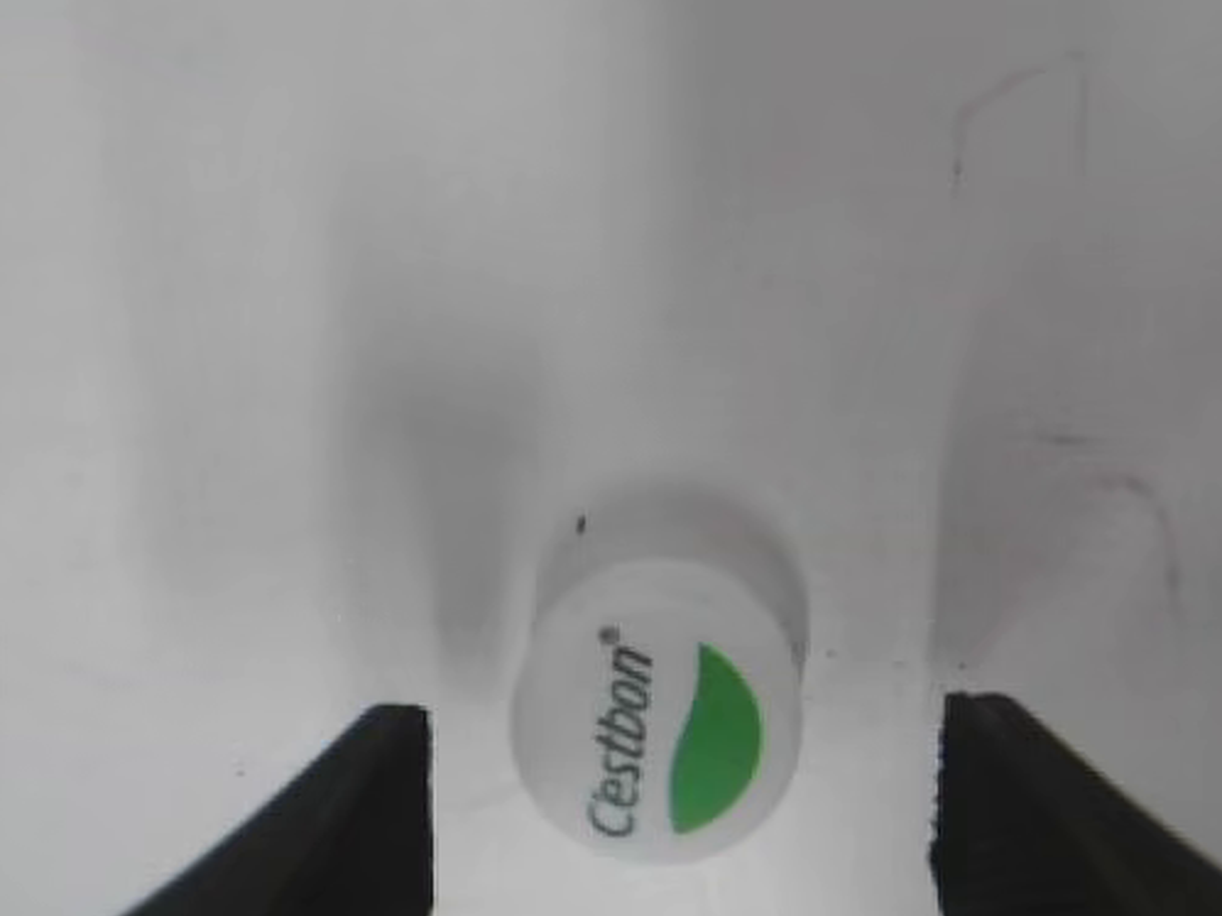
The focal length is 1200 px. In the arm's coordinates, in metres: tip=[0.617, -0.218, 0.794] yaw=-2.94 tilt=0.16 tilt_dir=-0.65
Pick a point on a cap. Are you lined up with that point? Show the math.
Cap: at (657, 696)
Spot straight below the gripper: (690, 767)
Offset right in the image ~ -0.004 m
Offset up in the image ~ 0.007 m
Image right, in the arm's axes = (cos(yaw), sin(yaw)) = (cos(-2.94), sin(-2.94)) = (-0.980, -0.200)
Image up, in the arm's axes = (-sin(yaw), cos(yaw)) = (0.200, -0.980)
Move = offset right * image right + offset up * image up = -0.004 * (-0.980, -0.200) + 0.007 * (0.200, -0.980) = (0.005, -0.006) m
Goal = tip + move = (0.617, -0.218) + (0.005, -0.006) = (0.622, -0.224) m
Distance to move = sqrt(0.005**2 + (-0.006)**2) = 0.008 m
Lined up (within 0.02 m)? 0.008 < 0.02, so yes
